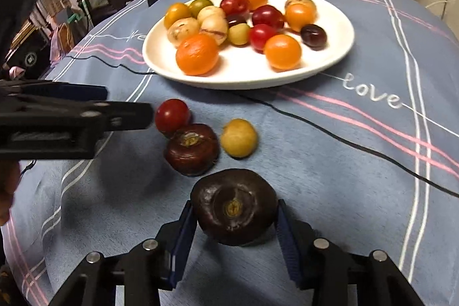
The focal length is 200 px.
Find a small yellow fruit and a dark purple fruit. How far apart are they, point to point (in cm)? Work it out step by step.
Small yellow fruit: pixel (238, 136), depth ≈ 14.4 cm
Dark purple fruit: pixel (314, 37), depth ≈ 18.3 cm
Gap in the image plane ≈ 13.9 cm
Depth gap = 18.3 - 14.4 = 3.9 cm
Distance = sqrt(gap in the image plane^2 + depth gap^2) = sqrt(13.9^2 + 3.9^2) = 14.4 cm
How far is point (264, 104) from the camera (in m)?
0.174
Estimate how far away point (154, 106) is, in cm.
19.9
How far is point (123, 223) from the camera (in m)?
0.142
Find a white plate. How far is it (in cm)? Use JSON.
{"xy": [243, 69], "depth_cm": 19.4}
